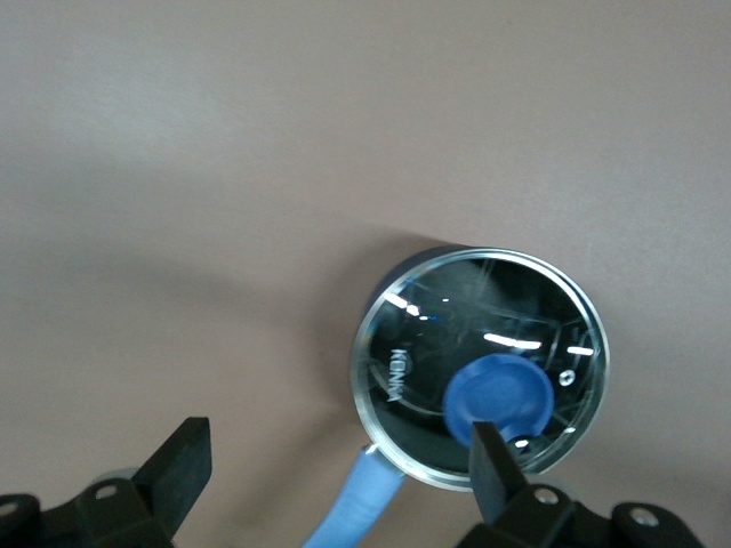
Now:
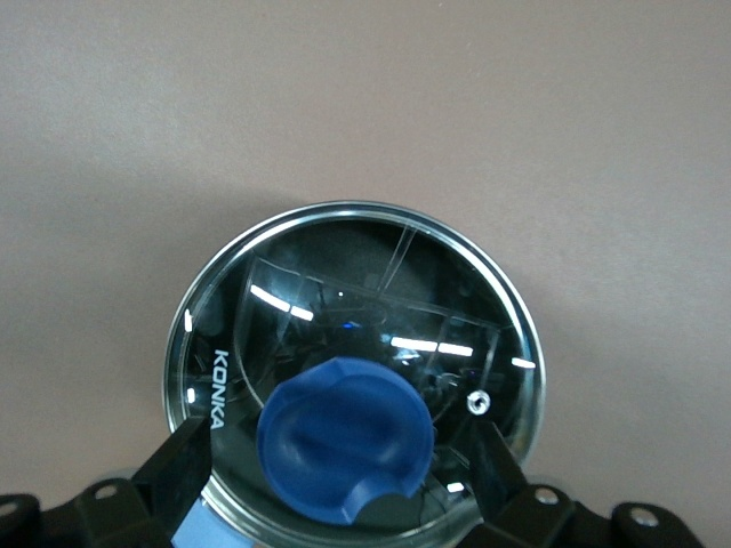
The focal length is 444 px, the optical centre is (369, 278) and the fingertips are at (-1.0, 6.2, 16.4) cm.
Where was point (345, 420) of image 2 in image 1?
[497, 390]
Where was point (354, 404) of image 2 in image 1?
[503, 381]
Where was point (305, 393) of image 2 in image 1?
[474, 375]
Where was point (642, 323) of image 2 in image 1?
[666, 316]
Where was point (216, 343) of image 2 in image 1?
[391, 344]
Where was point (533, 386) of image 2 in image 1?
[603, 366]
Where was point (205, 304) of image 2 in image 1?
[379, 319]
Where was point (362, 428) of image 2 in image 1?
[507, 395]
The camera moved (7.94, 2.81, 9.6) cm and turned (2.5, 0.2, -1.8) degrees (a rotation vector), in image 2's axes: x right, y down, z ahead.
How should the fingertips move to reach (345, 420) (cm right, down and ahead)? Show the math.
Same point in image 1: (497, 390)
Lens distortion: small
Without the rotation = (497, 390) rotated by (-2.5, -0.2, 1.8) degrees = (493, 415)
Disparity in x = 493 - 345 = 148 px
Pixels from centre = 493 - 369 = 124 px
Depth = (focal length * move right - pixels from centre * move ahead) / disparity = (444 * 7.94 - 124 * 9.6) / 148 = (3525.36 - 1190.4) / 148 = 2334.96 / 148 = 15.8 cm
Right of the camera = (x - centre x) * depth / focal length = (345 - 369) * 15.8 / 444 = -0.9 cm
Down from the camera = (y - centre y) * depth / focal length = (420 - 278) * 15.8 / 444 = 5.1 cm
From the fingertips = (right, down, depth) - fingertips = (-0.9, 5.1, 15.8) - (-1.0, 6.2, 16.4) = (0.1, -1.1, -0.6) cm
If I closed now, would that point be between the fingertips? maybe
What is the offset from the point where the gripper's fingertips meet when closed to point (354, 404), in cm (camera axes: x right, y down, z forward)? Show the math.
Same point in image 1: (503, 381)
Lens distortion: small
Without the rotation = (503, 381) rotated by (-2.5, -0.2, 1.8) degrees = (499, 406)
Disparity in x = 499 - 354 = 145 px
Pixels from centre = 499 - 369 = 130 px
Depth = (focal length * move right - pixels from centre * move ahead) / disparity = (444 * 7.94 - 130 * 9.6) / 145 = (3525.36 - 1248) / 145 = 2277.36 / 145 = 15.7 cm
Right of the camera = (x - centre x) * depth / focal length = (354 - 369) * 15.7 / 444 = -0.5 cm
Down from the camera = (y - centre y) * depth / focal length = (404 - 278) * 15.7 / 444 = 4.5 cm
From the fingertips = (right, down, depth) - fingertips = (-0.5, 4.5, 15.7) - (-1.0, 6.2, 16.4) = (0.5, -1.7, -0.7) cm
If I closed now, would that point be between the fingertips? no
